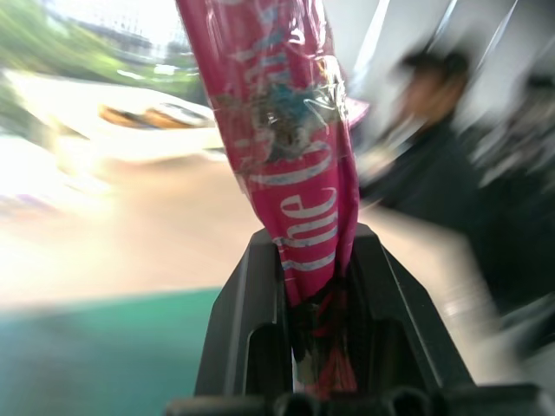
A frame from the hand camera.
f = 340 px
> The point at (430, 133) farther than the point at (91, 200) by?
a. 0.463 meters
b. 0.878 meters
a. 0.463 meters
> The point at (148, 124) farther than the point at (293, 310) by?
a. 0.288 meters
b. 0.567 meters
b. 0.567 meters
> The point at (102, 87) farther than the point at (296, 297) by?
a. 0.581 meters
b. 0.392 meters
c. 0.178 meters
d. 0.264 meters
a. 0.581 meters
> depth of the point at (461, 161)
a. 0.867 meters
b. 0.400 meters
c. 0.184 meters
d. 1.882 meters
a. 0.867 meters
